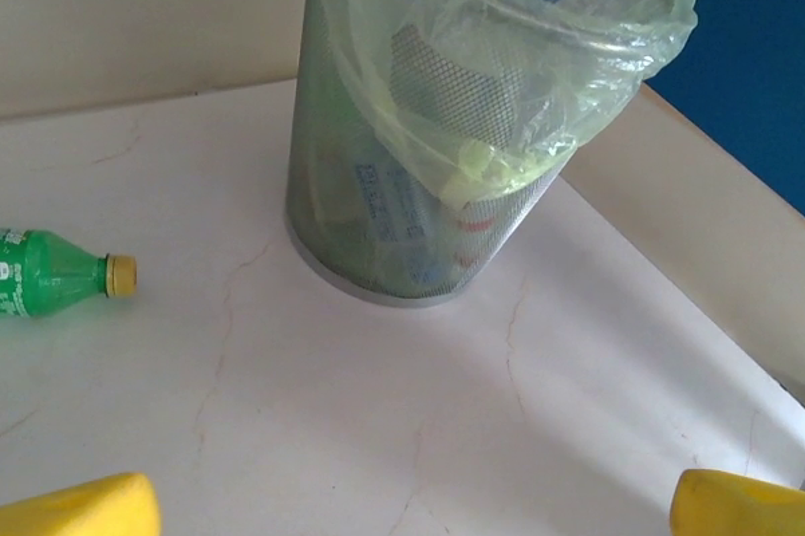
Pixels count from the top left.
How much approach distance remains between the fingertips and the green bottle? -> about 248 mm
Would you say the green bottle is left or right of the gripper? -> left
